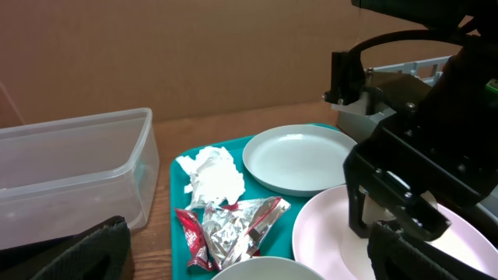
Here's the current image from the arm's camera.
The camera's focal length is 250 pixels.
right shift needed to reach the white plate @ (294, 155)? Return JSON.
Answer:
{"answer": true}
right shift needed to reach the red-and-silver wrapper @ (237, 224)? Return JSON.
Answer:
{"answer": false}
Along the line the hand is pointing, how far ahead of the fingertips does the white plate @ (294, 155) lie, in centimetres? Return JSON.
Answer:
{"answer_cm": 30.2}
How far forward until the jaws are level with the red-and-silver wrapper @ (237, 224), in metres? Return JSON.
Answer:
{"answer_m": 0.136}
